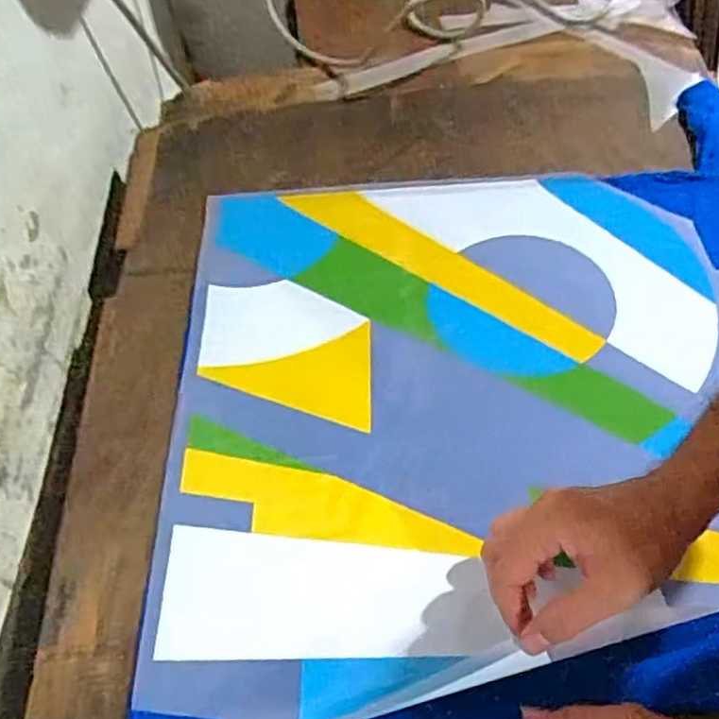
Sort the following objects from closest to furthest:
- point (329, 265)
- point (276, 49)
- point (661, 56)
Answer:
point (329, 265)
point (661, 56)
point (276, 49)

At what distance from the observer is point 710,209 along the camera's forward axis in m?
0.637

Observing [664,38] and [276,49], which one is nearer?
[664,38]

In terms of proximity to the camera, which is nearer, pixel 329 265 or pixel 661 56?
pixel 329 265

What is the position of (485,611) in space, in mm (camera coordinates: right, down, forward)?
(83, 167, 426)

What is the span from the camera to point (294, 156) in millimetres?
765

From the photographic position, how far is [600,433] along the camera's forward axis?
1.627ft

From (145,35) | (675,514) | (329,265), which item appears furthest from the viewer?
(145,35)

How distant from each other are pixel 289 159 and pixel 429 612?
0.497 m

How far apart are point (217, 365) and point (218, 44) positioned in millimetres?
800

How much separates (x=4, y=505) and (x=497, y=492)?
0.370 metres

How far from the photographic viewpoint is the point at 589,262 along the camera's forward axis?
608mm

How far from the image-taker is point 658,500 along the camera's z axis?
0.344 meters

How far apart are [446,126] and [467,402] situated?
362mm

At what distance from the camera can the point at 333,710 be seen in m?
0.389

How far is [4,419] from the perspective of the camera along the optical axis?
593 millimetres

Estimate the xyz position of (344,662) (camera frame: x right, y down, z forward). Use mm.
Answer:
(-9, 195, 424)

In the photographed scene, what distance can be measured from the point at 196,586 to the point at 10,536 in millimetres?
177

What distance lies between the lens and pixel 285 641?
0.441 m

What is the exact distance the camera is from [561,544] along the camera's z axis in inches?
14.32

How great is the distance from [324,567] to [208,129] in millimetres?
506

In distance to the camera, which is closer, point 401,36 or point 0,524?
point 0,524

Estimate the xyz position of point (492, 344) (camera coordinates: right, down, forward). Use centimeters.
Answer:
(11.6, -0.9, 57.7)
